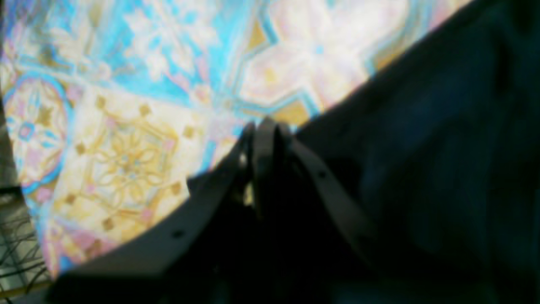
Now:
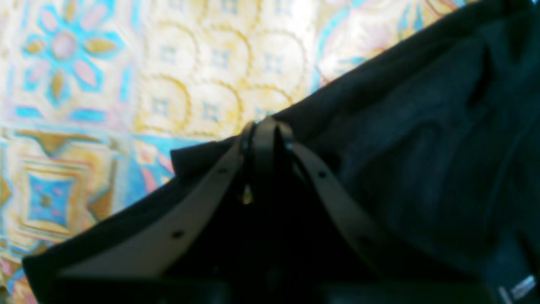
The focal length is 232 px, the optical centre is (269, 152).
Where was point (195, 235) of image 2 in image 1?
on the gripper
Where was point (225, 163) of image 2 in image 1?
on the gripper
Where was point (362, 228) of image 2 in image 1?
on the gripper
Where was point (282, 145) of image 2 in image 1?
on the gripper
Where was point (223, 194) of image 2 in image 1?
on the gripper
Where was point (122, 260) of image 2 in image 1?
on the gripper
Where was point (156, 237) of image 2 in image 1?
on the gripper
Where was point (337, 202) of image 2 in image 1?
on the gripper
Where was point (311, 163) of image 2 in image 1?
on the gripper
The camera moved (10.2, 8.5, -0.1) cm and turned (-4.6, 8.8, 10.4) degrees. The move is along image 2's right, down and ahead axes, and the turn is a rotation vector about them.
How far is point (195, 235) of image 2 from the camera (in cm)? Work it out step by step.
In image 1: it moves with the camera, so can't triangulate
Depth by eye ≈ 5.5 cm
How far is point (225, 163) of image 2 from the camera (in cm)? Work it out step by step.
In image 1: it moves with the camera, so can't triangulate
Depth by eye ≈ 8.8 cm
